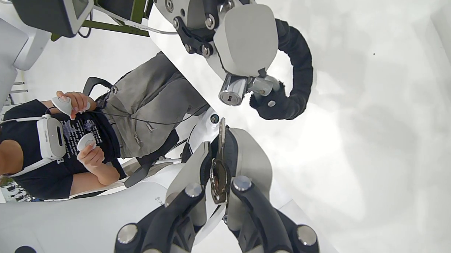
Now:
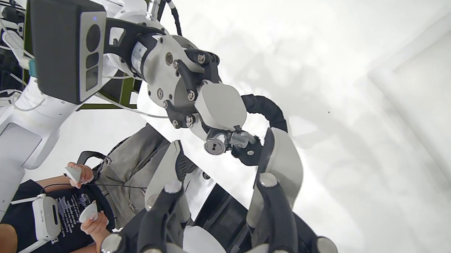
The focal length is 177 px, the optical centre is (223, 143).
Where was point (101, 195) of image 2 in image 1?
[108, 123]
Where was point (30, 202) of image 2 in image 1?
[35, 121]
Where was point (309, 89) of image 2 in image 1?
[356, 22]
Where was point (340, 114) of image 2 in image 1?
[386, 59]
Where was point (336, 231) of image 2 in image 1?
[341, 188]
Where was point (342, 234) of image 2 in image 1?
[347, 192]
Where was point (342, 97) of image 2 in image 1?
[393, 38]
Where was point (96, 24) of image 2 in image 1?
out of view
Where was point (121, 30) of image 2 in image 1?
out of view
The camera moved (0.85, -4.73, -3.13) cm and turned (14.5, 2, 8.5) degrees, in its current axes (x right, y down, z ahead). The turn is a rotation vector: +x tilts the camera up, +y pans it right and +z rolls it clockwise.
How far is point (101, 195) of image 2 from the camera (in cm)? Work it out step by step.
Same point in image 1: (108, 123)
Lens distortion: small
Corrected for the turn = (108, 123) rotated by (-14.5, -2, -8.5) degrees = (99, 186)
Parallax in y = 186 - 195 = -9 px, too small to triangulate
Estimated depth: about 82.4 cm
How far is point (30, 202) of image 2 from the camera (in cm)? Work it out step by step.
Same point in image 1: (35, 121)
Lens distortion: too large to triangulate
Estimated depth: about 60.9 cm
